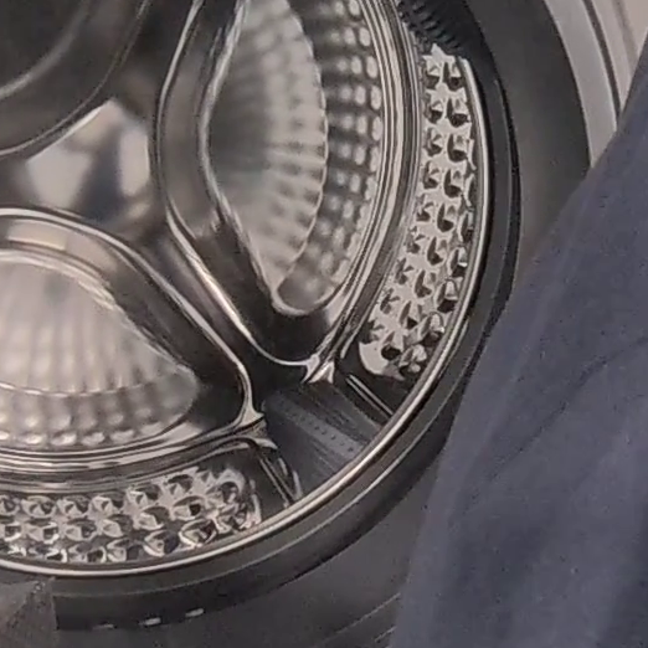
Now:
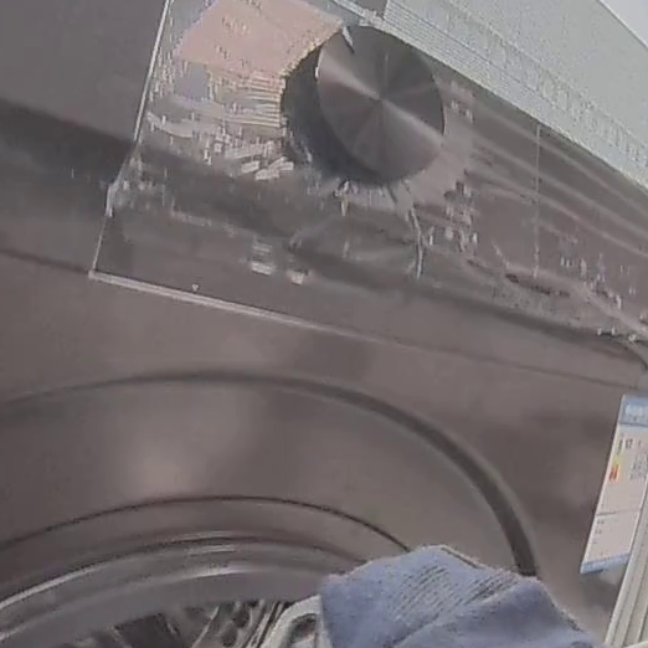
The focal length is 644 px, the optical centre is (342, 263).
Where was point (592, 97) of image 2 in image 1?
out of view
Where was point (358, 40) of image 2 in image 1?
out of view
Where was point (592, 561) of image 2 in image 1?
out of view
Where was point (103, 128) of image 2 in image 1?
out of view
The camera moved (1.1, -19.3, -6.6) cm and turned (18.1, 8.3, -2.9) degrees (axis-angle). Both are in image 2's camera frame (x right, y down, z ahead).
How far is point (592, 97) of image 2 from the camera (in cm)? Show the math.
Match in image 1: out of view, so can't triangulate
Depth by eye: about 161.3 cm
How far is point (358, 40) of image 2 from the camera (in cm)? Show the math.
Match in image 1: out of view, so can't triangulate
Depth by eye: about 22.5 cm
